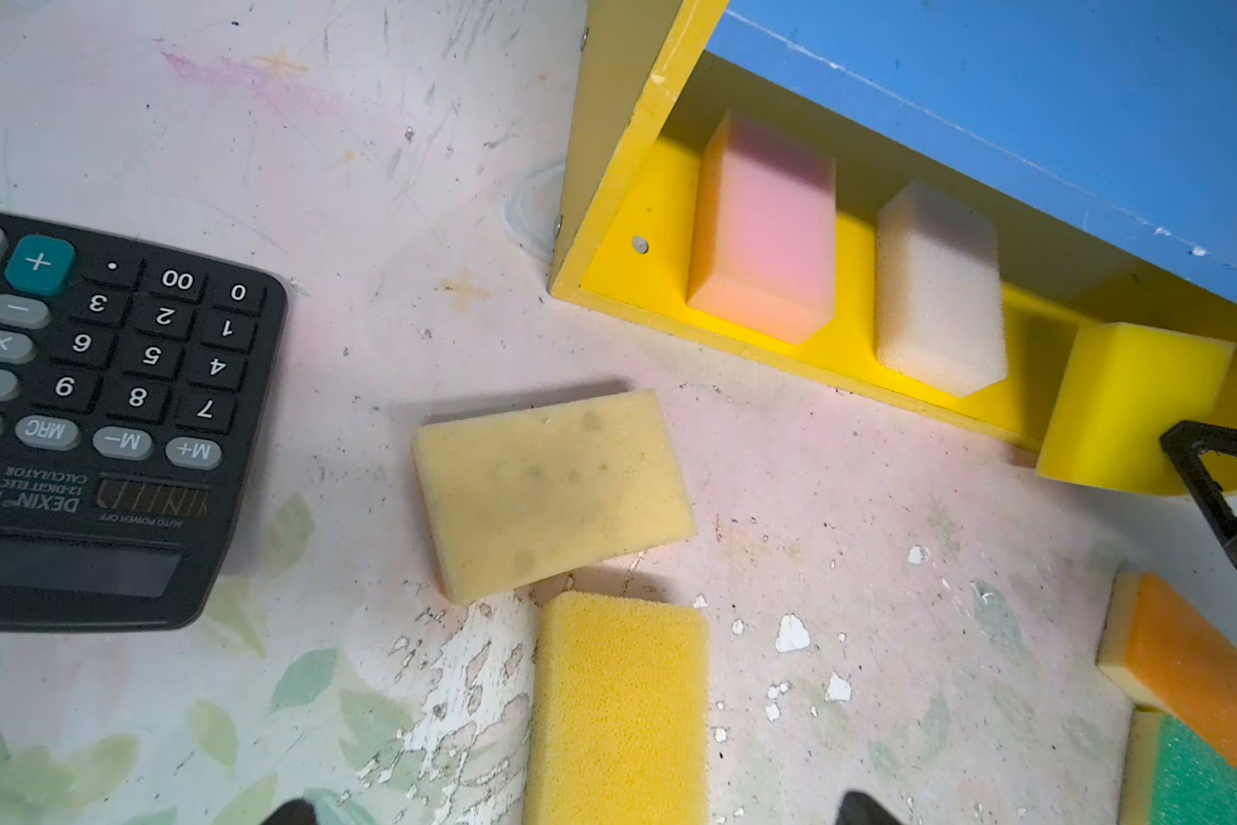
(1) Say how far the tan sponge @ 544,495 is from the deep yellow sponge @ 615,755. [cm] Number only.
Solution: 10
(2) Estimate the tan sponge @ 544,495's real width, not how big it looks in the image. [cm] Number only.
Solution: 7
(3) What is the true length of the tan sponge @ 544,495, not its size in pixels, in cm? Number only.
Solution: 12
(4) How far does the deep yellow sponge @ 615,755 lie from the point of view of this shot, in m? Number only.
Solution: 0.22
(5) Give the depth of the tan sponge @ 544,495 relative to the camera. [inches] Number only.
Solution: 9
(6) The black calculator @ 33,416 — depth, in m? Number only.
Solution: 0.19
